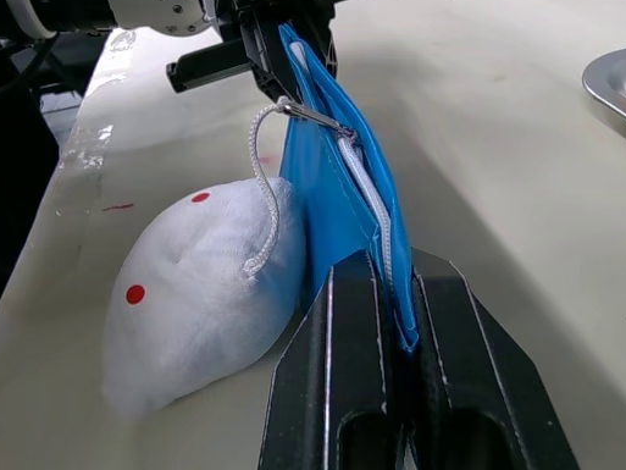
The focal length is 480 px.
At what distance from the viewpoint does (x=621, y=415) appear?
13.0 cm

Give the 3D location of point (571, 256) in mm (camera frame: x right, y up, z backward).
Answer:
(99, -8, -179)

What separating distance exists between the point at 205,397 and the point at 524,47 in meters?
0.324

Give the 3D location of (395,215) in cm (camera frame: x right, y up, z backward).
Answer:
(1.5, 0.4, -8.6)

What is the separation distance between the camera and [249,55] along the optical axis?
197mm

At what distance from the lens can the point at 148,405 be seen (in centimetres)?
15.6

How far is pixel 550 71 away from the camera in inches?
11.95

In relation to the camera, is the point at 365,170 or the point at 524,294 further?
the point at 524,294

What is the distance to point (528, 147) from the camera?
0.240 meters

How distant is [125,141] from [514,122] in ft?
0.774

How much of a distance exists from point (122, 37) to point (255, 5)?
0.343m

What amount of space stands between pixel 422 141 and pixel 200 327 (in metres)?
0.162

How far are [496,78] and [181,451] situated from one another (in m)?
0.279

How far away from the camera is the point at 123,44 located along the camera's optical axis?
1.537ft

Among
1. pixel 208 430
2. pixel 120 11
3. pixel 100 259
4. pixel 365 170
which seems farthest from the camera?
pixel 120 11

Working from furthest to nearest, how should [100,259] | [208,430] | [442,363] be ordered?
[100,259] > [208,430] > [442,363]

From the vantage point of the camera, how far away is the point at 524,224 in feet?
0.642

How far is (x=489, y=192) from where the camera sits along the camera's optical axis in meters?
0.215

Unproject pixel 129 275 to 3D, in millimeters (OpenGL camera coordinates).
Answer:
(-61, -13, -164)

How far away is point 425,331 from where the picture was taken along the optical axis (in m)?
0.066

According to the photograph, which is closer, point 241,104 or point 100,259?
point 100,259

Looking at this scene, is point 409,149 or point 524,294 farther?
point 409,149

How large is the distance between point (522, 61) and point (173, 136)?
0.780 ft
